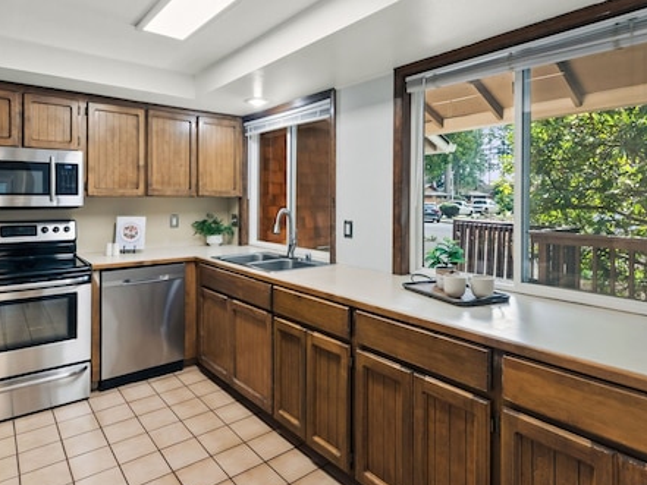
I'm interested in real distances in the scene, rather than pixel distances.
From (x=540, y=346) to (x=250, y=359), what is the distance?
1.74 metres

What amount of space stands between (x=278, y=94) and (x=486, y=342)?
234 cm

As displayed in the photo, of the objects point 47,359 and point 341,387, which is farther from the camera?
point 47,359

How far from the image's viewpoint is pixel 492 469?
155 cm

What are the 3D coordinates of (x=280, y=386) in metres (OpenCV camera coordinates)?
(-0.25, 0.81, 2.43)

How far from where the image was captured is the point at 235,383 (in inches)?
111

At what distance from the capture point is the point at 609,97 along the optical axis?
1.98m

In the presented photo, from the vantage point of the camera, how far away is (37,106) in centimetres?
275

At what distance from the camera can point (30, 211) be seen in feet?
9.83

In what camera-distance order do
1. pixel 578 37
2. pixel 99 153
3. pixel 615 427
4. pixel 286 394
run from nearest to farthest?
pixel 615 427, pixel 578 37, pixel 286 394, pixel 99 153

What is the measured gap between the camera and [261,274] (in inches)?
101

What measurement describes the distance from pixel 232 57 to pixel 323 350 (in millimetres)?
1963

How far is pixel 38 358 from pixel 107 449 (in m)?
0.81

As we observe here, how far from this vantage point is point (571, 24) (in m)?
1.91

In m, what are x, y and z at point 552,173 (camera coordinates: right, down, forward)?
(1.06, -0.33, 2.14)

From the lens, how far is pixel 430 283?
91.0 inches

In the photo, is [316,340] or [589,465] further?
[316,340]

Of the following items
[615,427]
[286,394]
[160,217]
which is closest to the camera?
[615,427]

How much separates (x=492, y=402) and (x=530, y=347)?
0.25 meters

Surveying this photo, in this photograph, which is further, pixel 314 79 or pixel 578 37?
pixel 314 79

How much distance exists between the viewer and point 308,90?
3.04m

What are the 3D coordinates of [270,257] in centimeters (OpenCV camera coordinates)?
(-43, 11, 340)

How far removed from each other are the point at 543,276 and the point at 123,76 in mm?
2881
